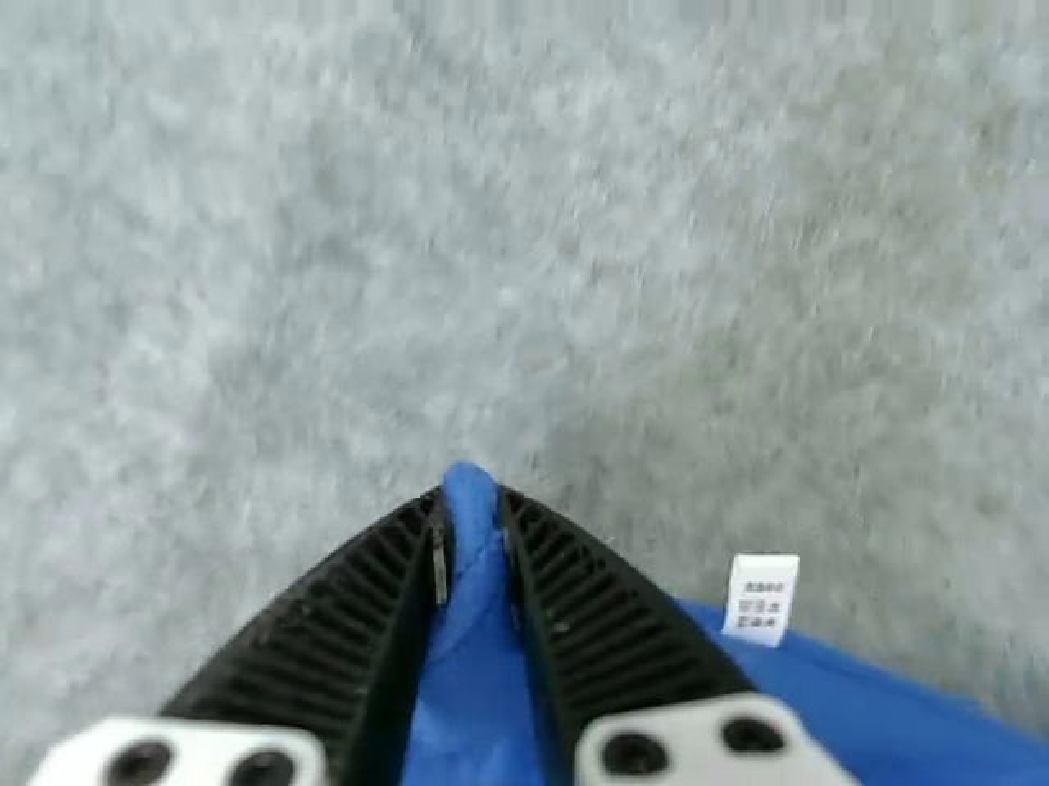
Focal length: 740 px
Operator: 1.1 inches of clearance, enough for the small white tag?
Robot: Yes.
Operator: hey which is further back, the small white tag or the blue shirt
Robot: The small white tag.
